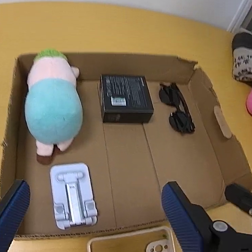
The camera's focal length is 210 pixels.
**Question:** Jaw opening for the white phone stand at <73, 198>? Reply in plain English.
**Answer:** To grasp the white phone stand at <73, 198>, the gripper must open about 6.6 cm.

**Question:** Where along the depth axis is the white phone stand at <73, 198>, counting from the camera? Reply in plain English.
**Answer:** The depth of the white phone stand at <73, 198> is 30.8 cm.

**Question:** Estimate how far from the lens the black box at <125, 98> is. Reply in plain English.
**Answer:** The black box at <125, 98> lies at roughly 40.4 cm from the camera.

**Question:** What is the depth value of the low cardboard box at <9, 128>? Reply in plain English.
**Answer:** The camera is separated from the low cardboard box at <9, 128> by 30.5 cm.

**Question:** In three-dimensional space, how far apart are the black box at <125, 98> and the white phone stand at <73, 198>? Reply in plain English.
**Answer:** The real-world distance between the black box at <125, 98> and the white phone stand at <73, 198> is approximately 21.4 cm.

